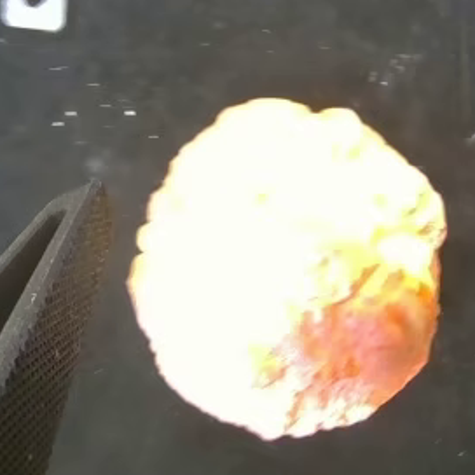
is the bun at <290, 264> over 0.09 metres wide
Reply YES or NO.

NO

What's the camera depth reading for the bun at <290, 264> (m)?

0.111

